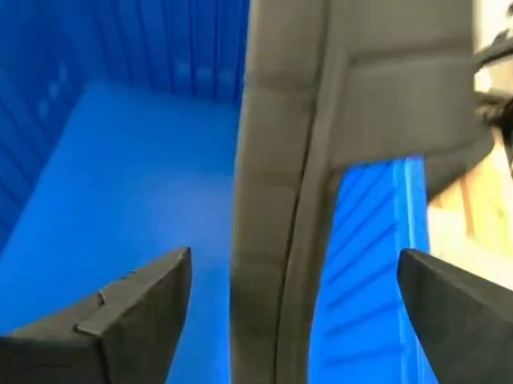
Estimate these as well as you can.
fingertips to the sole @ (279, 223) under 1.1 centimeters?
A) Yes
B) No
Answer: B
